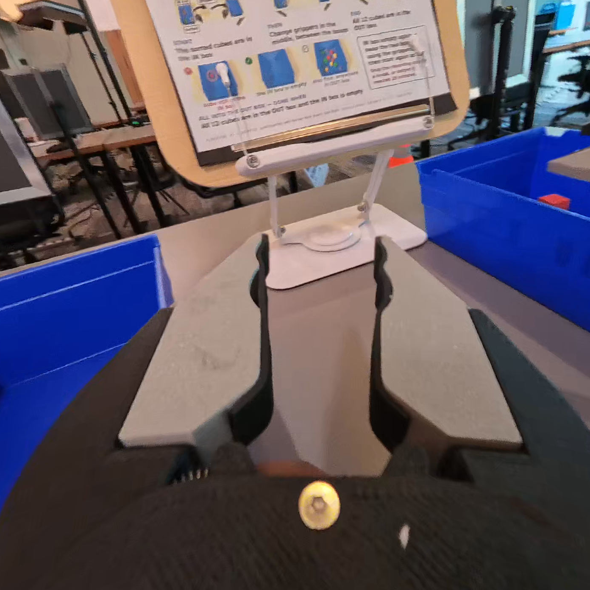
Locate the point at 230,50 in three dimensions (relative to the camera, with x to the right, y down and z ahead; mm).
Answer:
(-60, -231, 307)

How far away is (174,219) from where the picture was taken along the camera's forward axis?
279.7 centimetres

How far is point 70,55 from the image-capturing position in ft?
15.61

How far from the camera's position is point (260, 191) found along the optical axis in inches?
119.95

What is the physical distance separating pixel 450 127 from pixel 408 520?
0.42 metres

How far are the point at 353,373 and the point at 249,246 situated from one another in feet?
0.65

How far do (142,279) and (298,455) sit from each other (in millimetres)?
224

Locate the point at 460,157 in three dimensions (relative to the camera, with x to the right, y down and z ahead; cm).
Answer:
(20.6, -17.4, 39.4)

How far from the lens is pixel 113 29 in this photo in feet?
12.13

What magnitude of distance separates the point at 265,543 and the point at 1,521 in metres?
0.04

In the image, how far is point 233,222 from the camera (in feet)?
1.96

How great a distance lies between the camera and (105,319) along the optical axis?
1.181ft

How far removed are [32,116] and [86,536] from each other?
7.366 feet

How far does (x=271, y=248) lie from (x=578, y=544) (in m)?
0.46

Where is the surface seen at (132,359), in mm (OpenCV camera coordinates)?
(-36, 14, 83)

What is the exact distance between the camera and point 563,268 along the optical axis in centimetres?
26.4

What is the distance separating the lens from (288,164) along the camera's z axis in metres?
0.33

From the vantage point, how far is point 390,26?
326 mm
